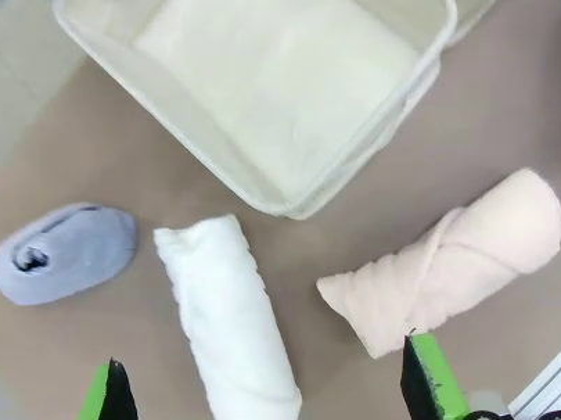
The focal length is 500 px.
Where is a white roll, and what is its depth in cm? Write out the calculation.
Pixel: (227, 318)
Edge pixels: (190, 343), (273, 315)
Size in pixels = √((273 - 190)² + (343 - 315)²) = 88 px
Actual size ≈ 7.9 cm
Depth = focal length × actual size / size in pixels = 500 × 7.9 / 88 = 44.9 cm
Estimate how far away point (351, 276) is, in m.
0.422
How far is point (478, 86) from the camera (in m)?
0.435
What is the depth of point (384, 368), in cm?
46.5
